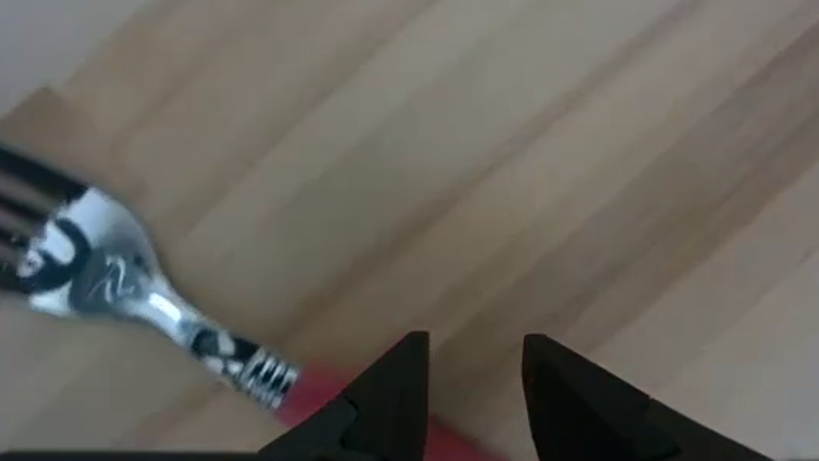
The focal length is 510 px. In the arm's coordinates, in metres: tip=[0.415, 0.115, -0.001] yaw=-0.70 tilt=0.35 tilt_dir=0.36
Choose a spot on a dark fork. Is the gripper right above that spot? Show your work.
Dark fork: pixel (78, 263)
Spot straight below the gripper: (477, 355)
Error right in the image ≈ -0.080 m
Error up in the image ≈ 0.022 m
Image right, in the arm's axes = (cos(yaw), sin(yaw)) = (cos(-0.70), sin(-0.70)) = (0.765, -0.644)
Image up, in the arm's axes = (-sin(yaw), cos(yaw)) = (0.644, 0.765)
Move = error right × image right + error up × image up = -0.080 × (0.765, -0.644) + 0.022 × (0.644, 0.765) = (-0.047, 0.068) m
New position = tip + move = (0.415, 0.115) + (-0.047, 0.068) = (0.368, 0.183) m
Length of the move = √((-0.047)² + 0.068²) = 0.083 m
Lined up (within 0.02 m)? 0.083 ≥ 0.02, so no
